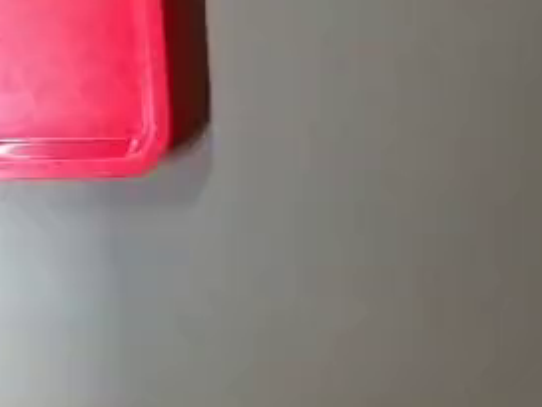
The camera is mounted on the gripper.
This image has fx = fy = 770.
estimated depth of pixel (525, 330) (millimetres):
569
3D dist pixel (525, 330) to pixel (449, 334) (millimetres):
57
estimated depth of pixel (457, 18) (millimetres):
528
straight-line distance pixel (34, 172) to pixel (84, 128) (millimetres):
48
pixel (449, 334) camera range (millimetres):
577
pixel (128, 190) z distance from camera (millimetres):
580
